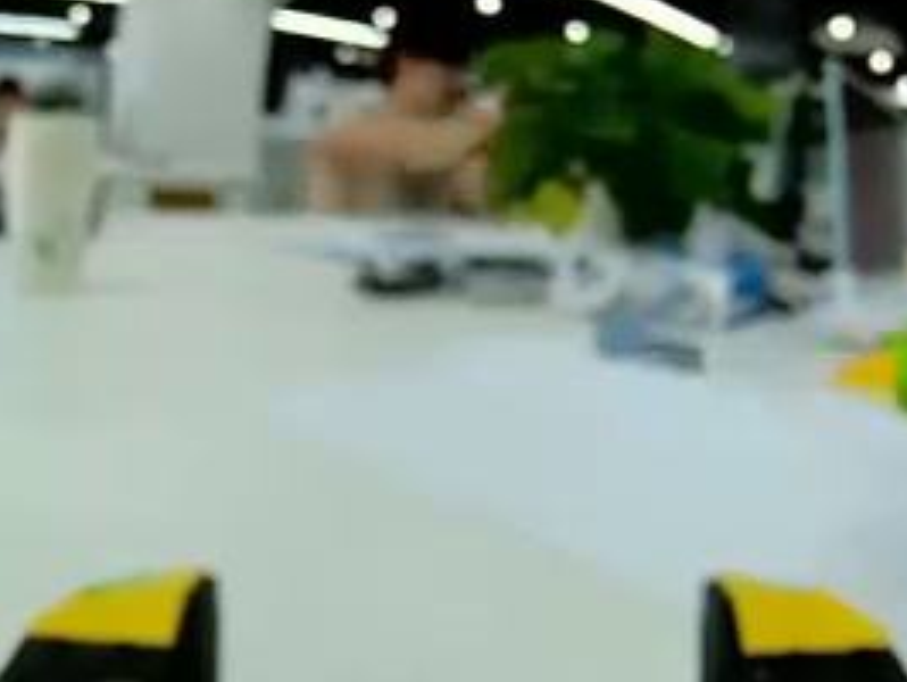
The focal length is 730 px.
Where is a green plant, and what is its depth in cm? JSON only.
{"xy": [649, 117], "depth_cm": 62.1}
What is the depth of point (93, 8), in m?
5.19
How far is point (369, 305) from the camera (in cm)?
57.9
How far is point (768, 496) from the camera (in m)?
0.27
